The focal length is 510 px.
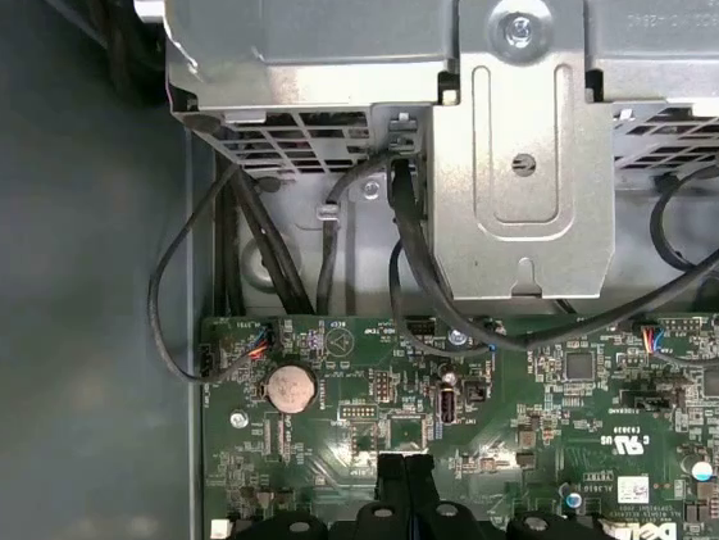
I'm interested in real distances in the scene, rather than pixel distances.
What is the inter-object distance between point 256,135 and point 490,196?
0.082 metres

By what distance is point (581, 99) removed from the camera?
0.440 ft

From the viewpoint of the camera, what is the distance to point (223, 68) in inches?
5.60

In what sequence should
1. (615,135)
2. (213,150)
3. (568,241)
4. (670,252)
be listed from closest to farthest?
(568,241) < (615,135) < (670,252) < (213,150)

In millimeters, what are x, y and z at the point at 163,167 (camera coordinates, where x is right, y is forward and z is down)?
(-74, 194, -39)

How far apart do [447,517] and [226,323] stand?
14.0 centimetres

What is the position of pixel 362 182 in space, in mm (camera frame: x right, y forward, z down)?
(1, 230, -39)

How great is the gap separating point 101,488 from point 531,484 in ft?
0.536

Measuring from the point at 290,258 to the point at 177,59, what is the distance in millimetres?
104

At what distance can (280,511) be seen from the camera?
0.711 ft

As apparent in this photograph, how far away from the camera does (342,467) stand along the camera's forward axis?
0.217 m

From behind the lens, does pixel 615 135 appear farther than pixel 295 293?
No

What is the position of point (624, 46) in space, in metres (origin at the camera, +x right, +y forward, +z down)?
(0.071, 0.134, -0.060)

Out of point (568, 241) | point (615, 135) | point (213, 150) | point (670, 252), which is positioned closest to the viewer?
point (568, 241)

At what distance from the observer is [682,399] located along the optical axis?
0.676ft

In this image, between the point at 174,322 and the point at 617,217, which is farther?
the point at 617,217

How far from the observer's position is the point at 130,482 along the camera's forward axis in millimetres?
165

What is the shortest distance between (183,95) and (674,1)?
136 millimetres

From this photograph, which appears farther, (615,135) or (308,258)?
(308,258)

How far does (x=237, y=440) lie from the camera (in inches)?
8.65

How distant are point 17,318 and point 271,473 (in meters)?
0.136

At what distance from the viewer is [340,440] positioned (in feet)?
0.712

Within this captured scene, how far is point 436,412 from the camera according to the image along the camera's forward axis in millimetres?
215
